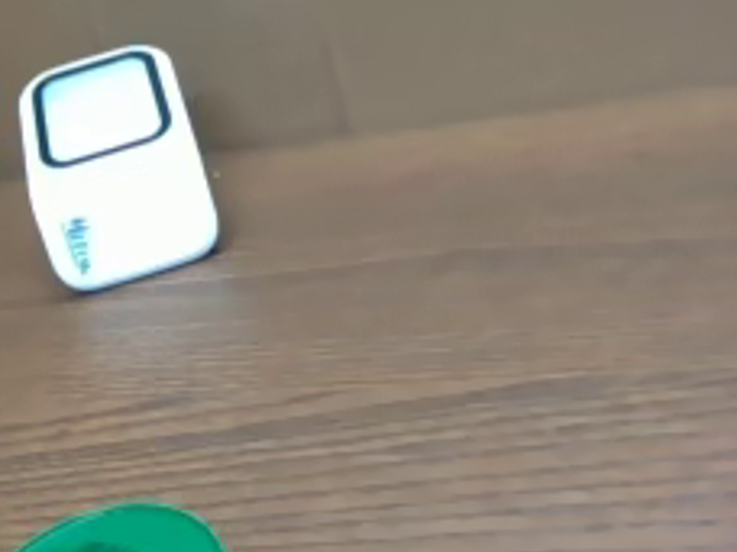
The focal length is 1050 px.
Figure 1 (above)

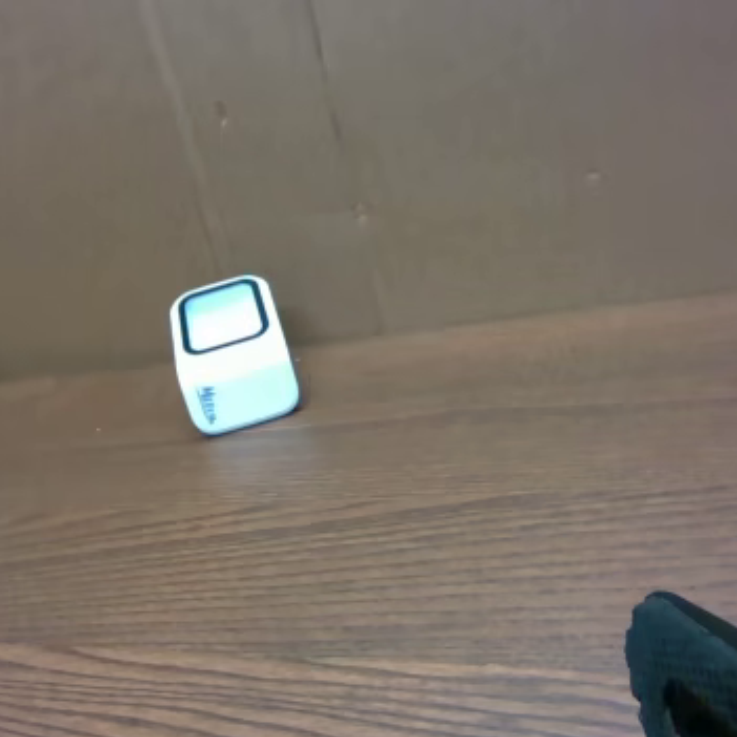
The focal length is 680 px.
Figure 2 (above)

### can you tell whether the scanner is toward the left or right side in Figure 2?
Left

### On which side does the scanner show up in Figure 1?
Left

